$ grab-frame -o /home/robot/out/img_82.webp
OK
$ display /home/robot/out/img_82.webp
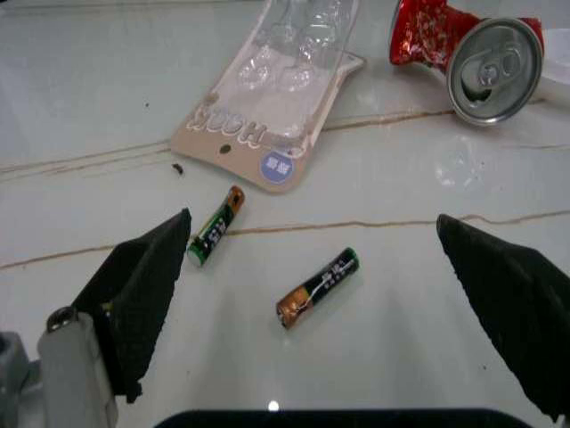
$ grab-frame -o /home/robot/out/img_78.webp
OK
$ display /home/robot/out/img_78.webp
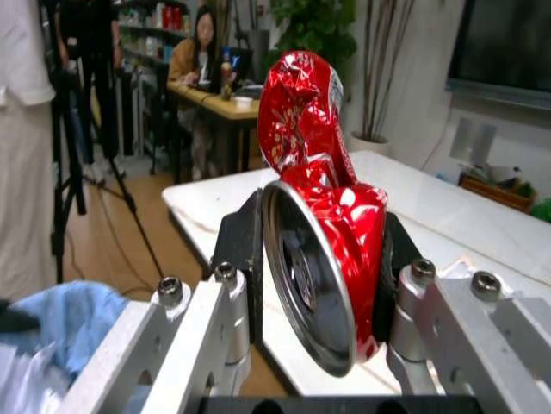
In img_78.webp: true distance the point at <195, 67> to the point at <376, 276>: 2.567 metres
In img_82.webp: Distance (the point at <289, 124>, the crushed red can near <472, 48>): 0.133 metres
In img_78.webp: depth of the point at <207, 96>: 1.821 metres
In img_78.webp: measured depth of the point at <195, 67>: 2.387 metres
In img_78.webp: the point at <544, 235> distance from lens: 0.637 metres
